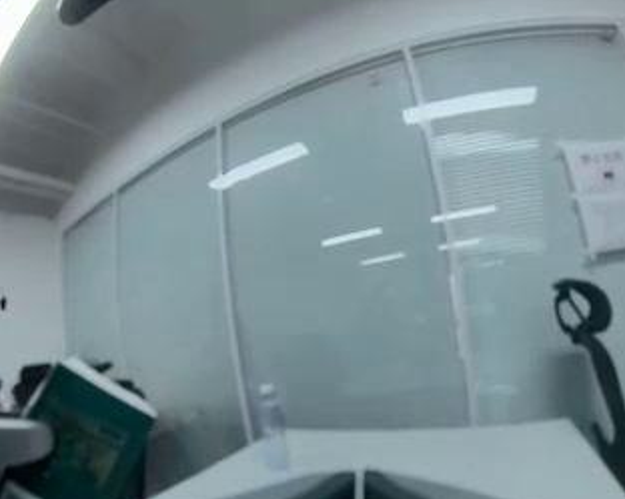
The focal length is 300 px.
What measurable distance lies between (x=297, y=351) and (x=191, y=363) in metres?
0.73

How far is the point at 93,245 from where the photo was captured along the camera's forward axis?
7.870ft

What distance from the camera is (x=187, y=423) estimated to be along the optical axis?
5.198 feet

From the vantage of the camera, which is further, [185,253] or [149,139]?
[149,139]

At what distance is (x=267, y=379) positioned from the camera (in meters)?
1.37

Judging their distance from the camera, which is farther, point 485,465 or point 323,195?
point 323,195

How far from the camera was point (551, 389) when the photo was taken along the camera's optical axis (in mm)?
813

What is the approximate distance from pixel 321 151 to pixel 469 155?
0.67m

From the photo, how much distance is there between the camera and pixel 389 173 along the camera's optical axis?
1292 mm

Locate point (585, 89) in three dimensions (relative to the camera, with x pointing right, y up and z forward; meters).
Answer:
(1.119, 0.782, 0.975)

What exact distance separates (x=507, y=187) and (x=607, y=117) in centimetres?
58.6

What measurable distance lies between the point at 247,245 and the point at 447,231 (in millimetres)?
966

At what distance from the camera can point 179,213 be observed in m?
1.88

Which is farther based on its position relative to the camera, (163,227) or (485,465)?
(163,227)

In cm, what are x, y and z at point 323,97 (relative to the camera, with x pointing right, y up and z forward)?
(4.1, 78.6, 154.8)

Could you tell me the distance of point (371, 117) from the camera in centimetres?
139.3

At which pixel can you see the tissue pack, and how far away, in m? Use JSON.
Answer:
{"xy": [91, 433], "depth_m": 0.162}

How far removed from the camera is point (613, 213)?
0.84m
